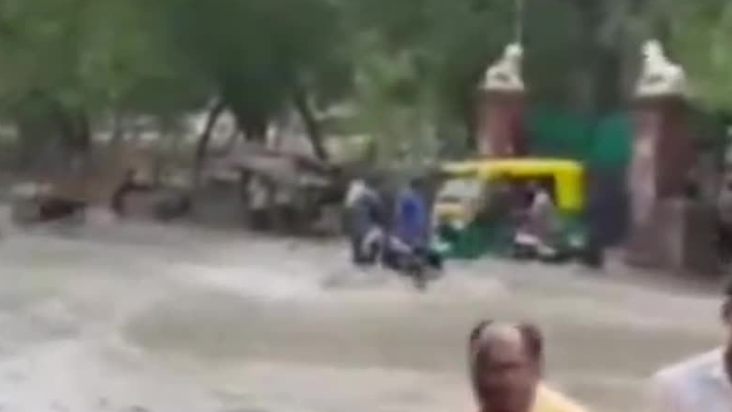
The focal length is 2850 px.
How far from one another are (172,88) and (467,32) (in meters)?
6.69

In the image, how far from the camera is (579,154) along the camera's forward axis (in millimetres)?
44026

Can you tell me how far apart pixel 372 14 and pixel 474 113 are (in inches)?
91.3

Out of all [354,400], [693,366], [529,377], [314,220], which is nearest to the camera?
[529,377]

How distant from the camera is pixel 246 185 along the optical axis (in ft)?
160

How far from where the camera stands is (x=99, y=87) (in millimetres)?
49578

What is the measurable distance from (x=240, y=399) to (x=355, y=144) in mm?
41065

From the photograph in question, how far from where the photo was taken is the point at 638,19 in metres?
43.1

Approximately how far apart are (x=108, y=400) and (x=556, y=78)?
30.3 meters

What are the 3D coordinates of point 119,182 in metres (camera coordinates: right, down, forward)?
(-4.76, -0.45, 55.17)

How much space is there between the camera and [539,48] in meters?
45.3

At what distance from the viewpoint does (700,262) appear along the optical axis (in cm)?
3672

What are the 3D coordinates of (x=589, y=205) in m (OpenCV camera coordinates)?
(3.09, -0.01, 39.52)

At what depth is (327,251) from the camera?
130ft

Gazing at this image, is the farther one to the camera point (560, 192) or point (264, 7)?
point (264, 7)

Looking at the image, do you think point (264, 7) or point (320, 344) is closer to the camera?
point (320, 344)

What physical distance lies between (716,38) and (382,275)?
272 inches

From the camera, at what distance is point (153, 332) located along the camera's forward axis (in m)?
21.8

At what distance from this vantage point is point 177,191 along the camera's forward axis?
53930 millimetres

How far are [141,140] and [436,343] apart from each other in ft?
127

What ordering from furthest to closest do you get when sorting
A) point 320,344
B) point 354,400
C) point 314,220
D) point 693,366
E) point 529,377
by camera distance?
point 314,220, point 320,344, point 354,400, point 693,366, point 529,377

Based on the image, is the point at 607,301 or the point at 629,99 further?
the point at 629,99

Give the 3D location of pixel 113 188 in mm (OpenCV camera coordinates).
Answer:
(-4866, -341, 55167)
